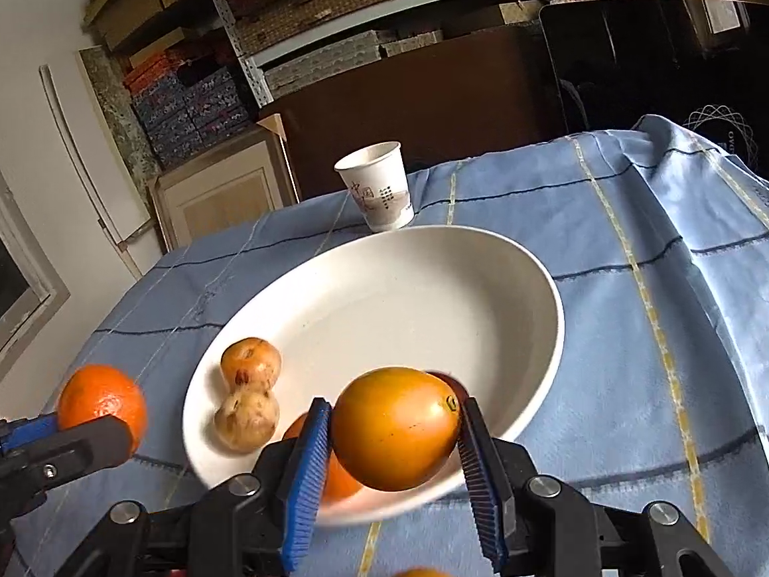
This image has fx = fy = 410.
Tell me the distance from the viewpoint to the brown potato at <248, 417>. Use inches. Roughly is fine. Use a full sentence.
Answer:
Looking through the camera, the brown potato at <248, 417> is about 9 inches away.
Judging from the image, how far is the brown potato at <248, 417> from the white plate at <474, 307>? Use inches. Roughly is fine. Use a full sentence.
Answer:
Measured in 3D, the distance from the brown potato at <248, 417> to the white plate at <474, 307> is 7 inches.
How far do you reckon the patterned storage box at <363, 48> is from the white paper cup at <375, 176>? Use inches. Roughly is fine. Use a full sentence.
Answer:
Between the patterned storage box at <363, 48> and the white paper cup at <375, 176>, the distance is 38 inches.
